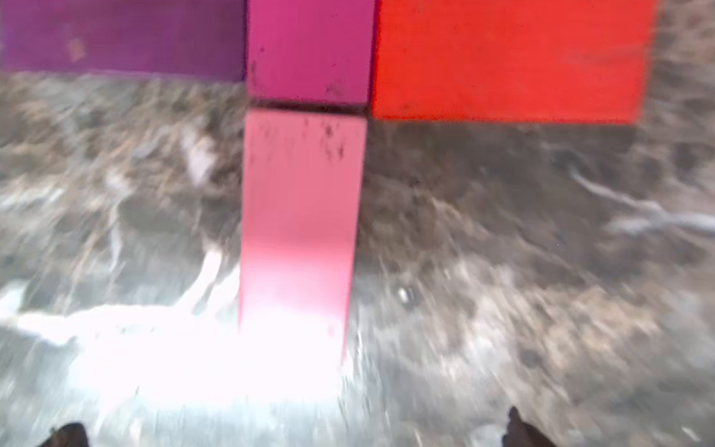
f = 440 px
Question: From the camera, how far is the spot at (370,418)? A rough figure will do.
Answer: 0.14 meters.

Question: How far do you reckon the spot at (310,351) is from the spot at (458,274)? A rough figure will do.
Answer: 0.05 meters.

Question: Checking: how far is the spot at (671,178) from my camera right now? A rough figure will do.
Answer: 0.13 meters.

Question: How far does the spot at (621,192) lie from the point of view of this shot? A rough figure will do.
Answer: 0.13 meters.

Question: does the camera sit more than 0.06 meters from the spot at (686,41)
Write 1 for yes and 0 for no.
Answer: 1

